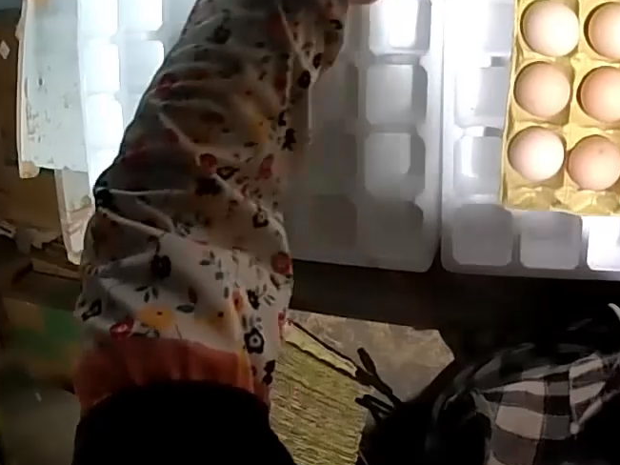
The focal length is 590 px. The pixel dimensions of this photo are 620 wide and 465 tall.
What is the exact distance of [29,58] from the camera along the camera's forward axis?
67.1 cm

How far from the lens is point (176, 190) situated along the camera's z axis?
0.250 m

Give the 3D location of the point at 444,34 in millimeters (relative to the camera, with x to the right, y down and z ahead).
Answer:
(101, -155, 429)

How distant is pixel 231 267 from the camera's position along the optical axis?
0.251 meters

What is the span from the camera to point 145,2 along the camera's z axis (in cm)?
51.4

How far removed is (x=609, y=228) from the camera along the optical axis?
49.7 cm

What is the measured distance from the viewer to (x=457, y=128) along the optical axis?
1.485 feet

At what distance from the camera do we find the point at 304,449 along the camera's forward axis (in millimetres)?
1181

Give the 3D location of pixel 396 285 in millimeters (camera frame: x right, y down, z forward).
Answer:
(102, 64, 695)

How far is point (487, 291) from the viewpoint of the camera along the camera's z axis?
624 millimetres

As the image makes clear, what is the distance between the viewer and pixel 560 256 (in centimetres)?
46.9
